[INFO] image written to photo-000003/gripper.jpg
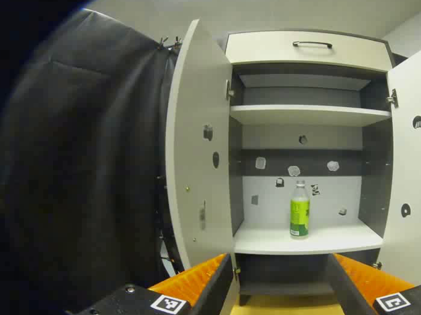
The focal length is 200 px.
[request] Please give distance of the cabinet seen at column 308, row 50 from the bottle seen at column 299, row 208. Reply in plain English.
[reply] Going straight from the cabinet seen at column 308, row 50 to the bottle seen at column 299, row 208 covers 53.2cm.
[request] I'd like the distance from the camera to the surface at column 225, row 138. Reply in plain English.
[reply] From where the picture was taken, the surface at column 225, row 138 is about 48.5cm away.
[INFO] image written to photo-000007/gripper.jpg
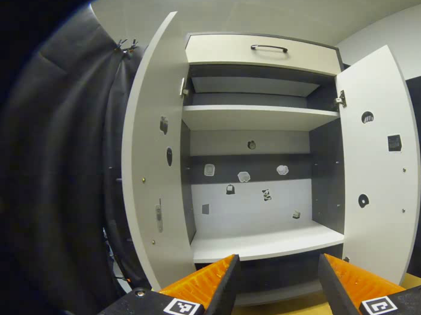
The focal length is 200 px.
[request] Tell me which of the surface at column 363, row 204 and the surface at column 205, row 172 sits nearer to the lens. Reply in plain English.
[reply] Comparing how far the surface at column 363, row 204 and the surface at column 205, row 172 are from the camera, the nearer is the surface at column 363, row 204.
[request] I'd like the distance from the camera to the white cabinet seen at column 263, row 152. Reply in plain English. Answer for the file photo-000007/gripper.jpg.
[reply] The white cabinet seen at column 263, row 152 is at a depth of 72.8cm.
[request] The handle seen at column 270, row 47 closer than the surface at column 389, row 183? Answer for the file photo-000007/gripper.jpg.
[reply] No.
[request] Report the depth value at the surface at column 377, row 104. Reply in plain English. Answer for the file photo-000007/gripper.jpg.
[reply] Seen from the camera, the surface at column 377, row 104 lies at a depth of 30.1cm.
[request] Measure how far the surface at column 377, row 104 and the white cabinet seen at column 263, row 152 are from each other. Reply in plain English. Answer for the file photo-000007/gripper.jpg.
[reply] Between the surface at column 377, row 104 and the white cabinet seen at column 263, row 152, the distance is 47.2cm.
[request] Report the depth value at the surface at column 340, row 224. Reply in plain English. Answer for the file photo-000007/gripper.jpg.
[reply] The depth of the surface at column 340, row 224 is 46.7cm.
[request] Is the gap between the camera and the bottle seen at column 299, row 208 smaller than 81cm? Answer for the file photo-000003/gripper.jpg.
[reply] Yes.
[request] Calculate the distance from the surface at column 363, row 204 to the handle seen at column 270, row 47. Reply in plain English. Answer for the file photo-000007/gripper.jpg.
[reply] A string stretched from the surface at column 363, row 204 to the handle seen at column 270, row 47 would measure 57.2cm.
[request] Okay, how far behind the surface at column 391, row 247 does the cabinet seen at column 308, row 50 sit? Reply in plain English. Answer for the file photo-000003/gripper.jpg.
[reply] Along the viewing axis, the cabinet seen at column 308, row 50 lies beyond the surface at column 391, row 247 by 13.3cm.
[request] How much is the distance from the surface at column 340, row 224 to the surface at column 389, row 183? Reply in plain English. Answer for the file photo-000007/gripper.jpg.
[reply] The segment joining the surface at column 340, row 224 and the surface at column 389, row 183 has a length of 27.6cm.
